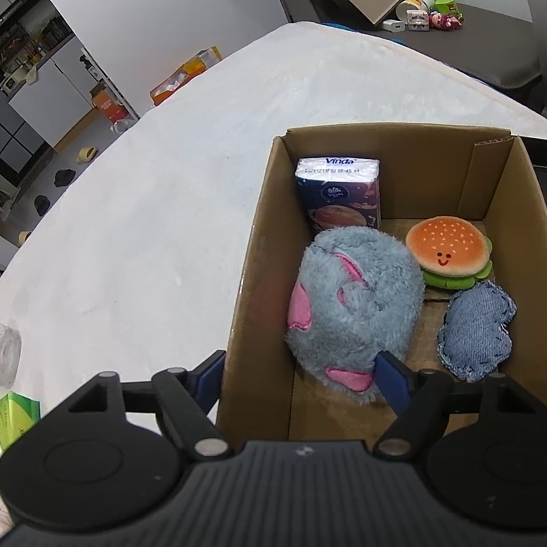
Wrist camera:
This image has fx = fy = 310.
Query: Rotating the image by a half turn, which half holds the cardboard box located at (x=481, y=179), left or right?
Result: left
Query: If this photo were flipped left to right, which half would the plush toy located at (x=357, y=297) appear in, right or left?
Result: left
